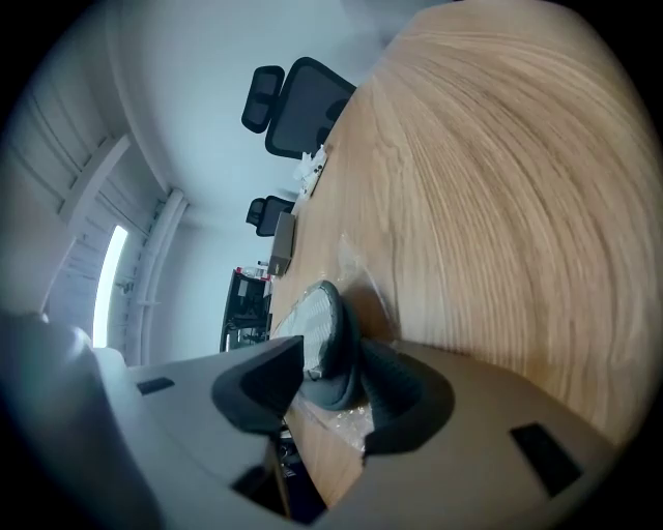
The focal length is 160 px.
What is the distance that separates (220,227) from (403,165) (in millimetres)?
3243

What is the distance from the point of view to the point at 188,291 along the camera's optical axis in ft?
6.82

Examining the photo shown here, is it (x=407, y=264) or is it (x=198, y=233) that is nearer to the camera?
(x=407, y=264)

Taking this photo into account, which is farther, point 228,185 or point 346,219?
point 228,185

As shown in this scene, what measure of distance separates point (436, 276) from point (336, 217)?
173 mm

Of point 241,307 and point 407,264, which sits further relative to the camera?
point 241,307

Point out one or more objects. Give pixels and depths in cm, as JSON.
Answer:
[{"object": "slipper", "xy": [326, 347], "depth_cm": 9.6}]

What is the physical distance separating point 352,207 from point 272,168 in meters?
1.67

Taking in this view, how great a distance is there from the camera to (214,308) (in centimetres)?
222.8

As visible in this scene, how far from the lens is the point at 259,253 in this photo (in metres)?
2.67

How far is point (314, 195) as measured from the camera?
15.67 inches

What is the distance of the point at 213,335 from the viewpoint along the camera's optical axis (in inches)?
83.48

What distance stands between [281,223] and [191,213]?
2806 millimetres

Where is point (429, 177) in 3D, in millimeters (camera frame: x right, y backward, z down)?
(64, -85, -56)

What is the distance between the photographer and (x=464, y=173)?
63 millimetres

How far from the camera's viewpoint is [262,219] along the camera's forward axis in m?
1.58

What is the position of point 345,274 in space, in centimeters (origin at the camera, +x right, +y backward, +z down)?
(1.5, -16.3, 1.2)

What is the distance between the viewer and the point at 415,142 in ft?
0.32
